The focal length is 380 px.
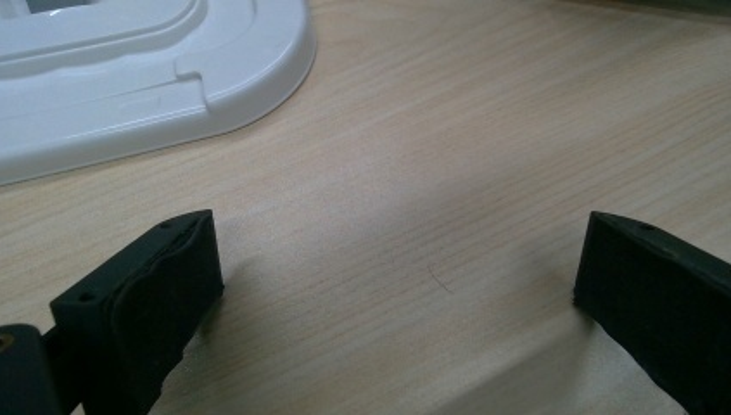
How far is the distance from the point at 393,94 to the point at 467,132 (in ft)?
0.096

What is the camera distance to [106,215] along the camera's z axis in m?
0.113

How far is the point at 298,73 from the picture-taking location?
5.15 inches

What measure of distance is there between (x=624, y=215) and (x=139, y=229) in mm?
145

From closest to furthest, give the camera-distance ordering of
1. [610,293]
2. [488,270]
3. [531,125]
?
[610,293] → [488,270] → [531,125]

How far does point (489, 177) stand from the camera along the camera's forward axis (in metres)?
0.118

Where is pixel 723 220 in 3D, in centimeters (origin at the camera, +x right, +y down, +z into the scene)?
(10.6, 0.4, 11.1)

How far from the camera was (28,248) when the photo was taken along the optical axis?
108mm

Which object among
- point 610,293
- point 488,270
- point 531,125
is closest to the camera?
point 610,293

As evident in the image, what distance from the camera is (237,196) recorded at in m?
0.115

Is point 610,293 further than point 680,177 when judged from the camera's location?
No

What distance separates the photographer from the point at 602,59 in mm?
139

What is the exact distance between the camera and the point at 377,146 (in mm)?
123

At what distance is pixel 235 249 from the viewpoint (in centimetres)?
10.8

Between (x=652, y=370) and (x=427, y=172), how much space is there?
0.073 metres

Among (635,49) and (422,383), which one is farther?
(635,49)

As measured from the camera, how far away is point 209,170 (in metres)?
0.119

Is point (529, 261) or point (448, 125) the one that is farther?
point (448, 125)

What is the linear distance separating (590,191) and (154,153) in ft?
0.456

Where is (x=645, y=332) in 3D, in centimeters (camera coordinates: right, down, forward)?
(5.4, 2.4, 7.1)

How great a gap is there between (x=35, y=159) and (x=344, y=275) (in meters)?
0.101

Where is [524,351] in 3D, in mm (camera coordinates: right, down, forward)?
(41, 37, 95)

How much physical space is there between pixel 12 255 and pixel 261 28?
0.103m
